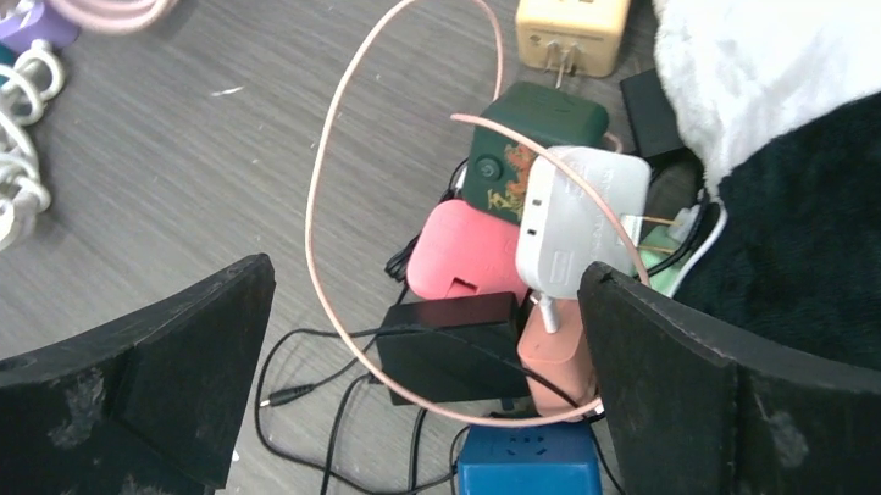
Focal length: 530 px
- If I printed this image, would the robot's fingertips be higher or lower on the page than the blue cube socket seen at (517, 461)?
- higher
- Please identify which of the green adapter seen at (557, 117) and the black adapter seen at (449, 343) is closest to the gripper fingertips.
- the black adapter
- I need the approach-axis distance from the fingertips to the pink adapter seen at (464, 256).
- about 80mm
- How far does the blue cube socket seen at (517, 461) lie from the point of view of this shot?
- about 220mm
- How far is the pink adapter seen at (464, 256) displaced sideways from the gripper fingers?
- 19mm right
